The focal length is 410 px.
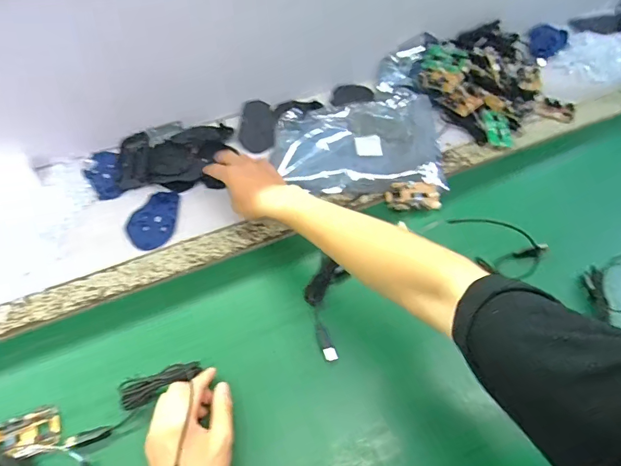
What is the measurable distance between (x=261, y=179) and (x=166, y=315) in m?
0.26

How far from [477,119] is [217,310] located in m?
0.59

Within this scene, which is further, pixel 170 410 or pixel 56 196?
pixel 56 196

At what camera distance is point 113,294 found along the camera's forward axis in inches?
21.69

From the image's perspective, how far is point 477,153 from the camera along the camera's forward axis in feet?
2.44

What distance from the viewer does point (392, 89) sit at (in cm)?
78.9

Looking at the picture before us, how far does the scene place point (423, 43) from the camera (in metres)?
0.86

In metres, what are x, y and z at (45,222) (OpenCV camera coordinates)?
(-0.404, -0.016, 0.615)

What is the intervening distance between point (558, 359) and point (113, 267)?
53.2 cm

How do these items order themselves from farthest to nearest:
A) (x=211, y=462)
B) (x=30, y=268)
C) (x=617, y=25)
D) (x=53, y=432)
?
(x=617, y=25) → (x=30, y=268) → (x=53, y=432) → (x=211, y=462)

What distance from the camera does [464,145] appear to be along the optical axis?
0.77 m

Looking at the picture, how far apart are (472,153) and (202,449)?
637mm

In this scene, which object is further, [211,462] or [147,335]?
[147,335]

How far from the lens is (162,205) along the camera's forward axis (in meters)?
0.65

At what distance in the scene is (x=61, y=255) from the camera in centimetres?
58.2

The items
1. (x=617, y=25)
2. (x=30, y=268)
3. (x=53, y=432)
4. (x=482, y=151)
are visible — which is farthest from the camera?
(x=617, y=25)

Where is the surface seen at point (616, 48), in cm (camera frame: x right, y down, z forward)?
(75.8, -45.8, 103.4)

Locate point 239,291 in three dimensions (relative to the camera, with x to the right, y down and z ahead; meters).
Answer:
(-0.111, 0.091, 0.639)

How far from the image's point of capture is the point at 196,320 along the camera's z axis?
62.9 centimetres

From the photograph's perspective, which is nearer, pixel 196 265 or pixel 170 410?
pixel 170 410

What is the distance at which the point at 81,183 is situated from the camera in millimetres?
668

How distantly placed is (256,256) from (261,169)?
0.14 m

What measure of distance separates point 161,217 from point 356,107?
406mm
